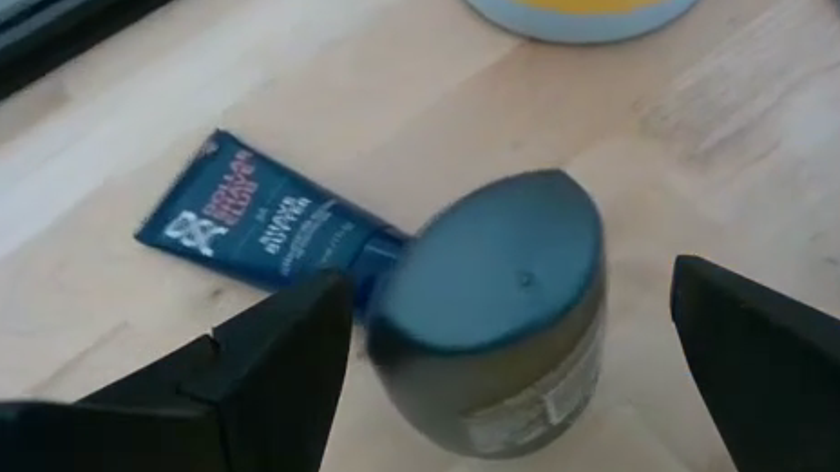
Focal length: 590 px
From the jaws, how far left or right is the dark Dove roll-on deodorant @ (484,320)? Looks like 0.005 m to the left.
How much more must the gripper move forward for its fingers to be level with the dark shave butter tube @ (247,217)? 0.062 m.
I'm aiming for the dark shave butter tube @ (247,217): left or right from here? I'd say left.
